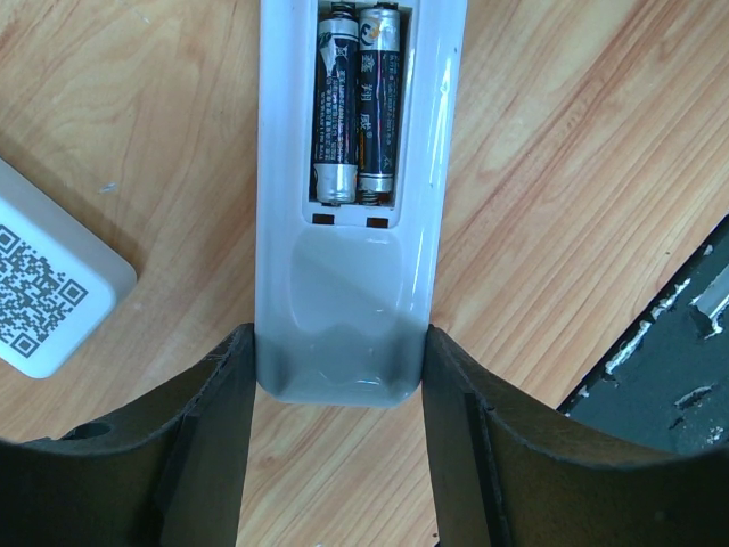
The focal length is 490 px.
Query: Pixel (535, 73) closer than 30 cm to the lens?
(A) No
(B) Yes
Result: (B) Yes
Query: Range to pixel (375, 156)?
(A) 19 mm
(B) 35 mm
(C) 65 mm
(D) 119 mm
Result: (D) 119 mm
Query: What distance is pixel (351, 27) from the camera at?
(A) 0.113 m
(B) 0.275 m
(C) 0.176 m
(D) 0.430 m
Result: (A) 0.113 m
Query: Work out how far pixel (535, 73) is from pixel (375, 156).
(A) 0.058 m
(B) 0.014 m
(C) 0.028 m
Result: (A) 0.058 m
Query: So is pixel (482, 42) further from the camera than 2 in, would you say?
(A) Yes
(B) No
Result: (A) Yes
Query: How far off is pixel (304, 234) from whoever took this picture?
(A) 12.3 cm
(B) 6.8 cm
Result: (A) 12.3 cm
